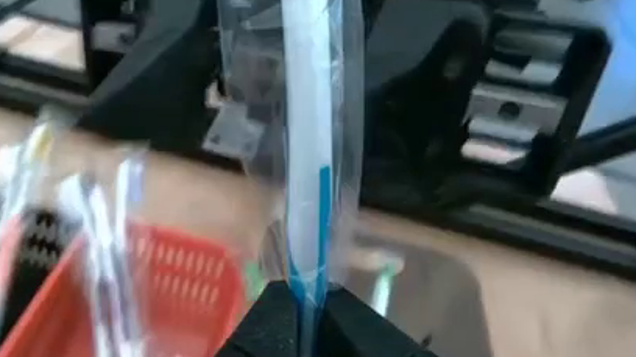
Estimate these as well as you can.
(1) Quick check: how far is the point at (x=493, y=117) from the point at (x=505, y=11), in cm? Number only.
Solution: 3.2
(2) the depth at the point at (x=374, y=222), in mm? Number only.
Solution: 465
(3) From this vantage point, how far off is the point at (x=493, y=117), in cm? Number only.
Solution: 16.8
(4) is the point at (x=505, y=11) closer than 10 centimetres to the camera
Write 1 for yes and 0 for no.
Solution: 0
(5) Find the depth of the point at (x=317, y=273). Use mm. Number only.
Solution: 96
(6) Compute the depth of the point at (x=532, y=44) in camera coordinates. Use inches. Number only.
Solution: 6.5
